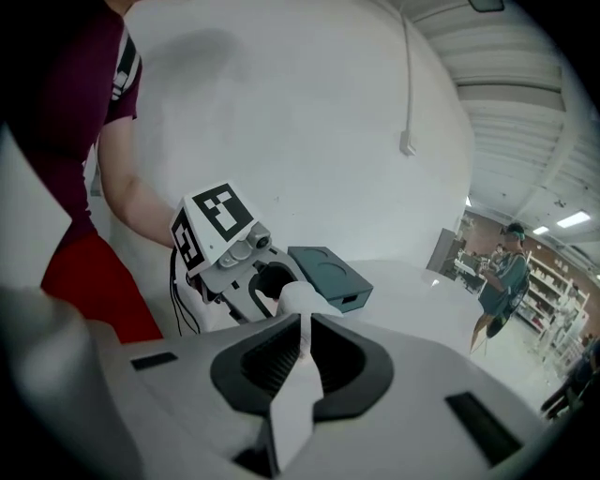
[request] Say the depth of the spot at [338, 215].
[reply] 19.4 inches
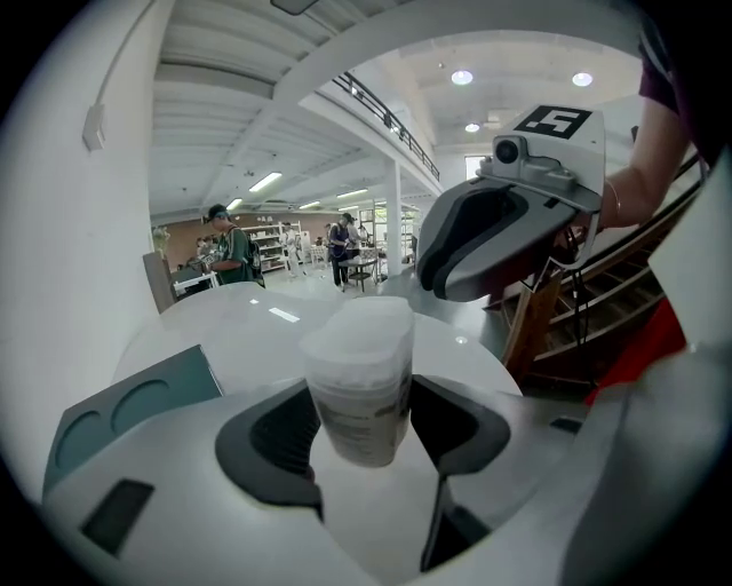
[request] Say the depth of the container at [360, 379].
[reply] 3.0 inches
